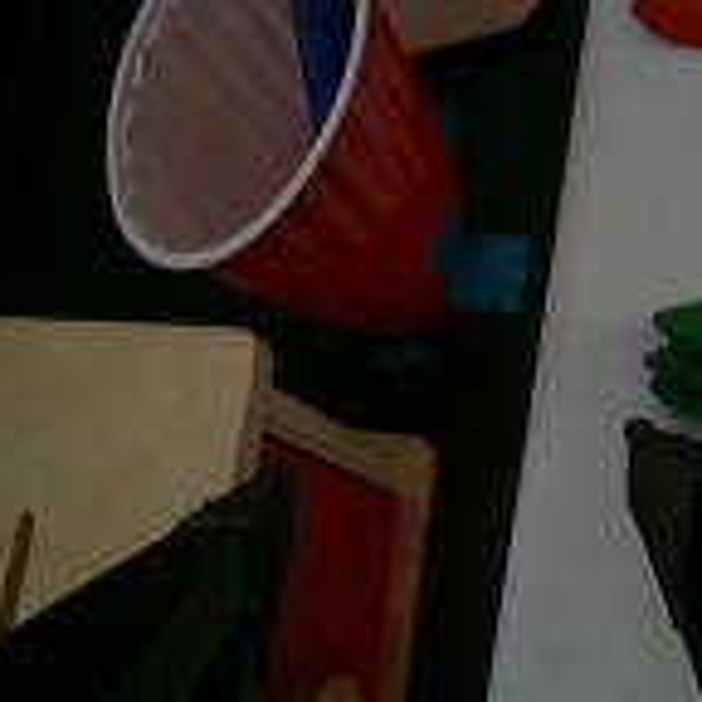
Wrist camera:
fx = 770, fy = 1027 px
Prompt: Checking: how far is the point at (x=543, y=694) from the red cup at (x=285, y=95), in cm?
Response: 17.6 cm

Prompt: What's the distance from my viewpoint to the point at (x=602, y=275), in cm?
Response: 24.7 cm

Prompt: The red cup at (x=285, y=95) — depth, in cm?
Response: 27.8 cm

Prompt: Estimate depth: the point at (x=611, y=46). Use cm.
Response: 26.3 cm

